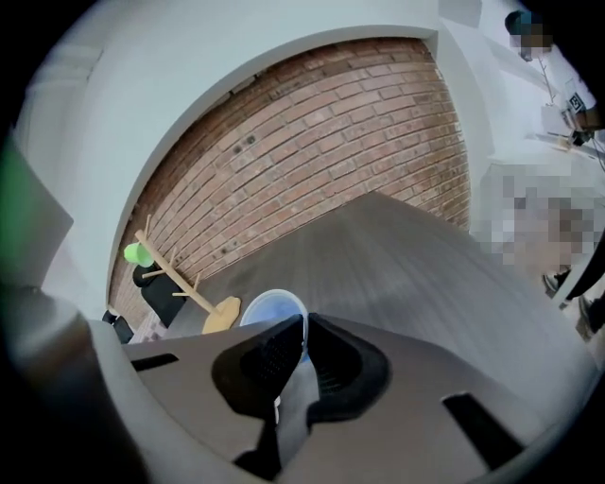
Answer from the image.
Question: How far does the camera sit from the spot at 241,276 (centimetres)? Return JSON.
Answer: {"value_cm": 57.6}

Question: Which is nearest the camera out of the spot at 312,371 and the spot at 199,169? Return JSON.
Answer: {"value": "spot at 312,371"}

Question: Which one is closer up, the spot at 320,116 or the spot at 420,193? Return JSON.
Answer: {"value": "spot at 320,116"}

